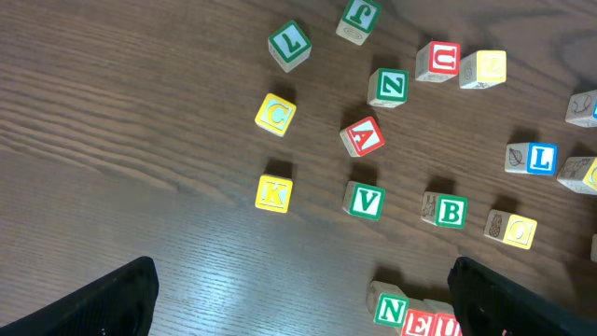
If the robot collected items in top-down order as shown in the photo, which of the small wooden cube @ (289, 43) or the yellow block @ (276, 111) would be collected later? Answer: the yellow block
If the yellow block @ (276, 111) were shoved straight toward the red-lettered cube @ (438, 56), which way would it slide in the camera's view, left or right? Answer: right
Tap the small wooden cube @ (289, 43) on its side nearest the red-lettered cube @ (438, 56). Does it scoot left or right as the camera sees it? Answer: left
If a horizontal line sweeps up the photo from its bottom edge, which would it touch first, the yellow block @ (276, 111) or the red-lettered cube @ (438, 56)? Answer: the yellow block
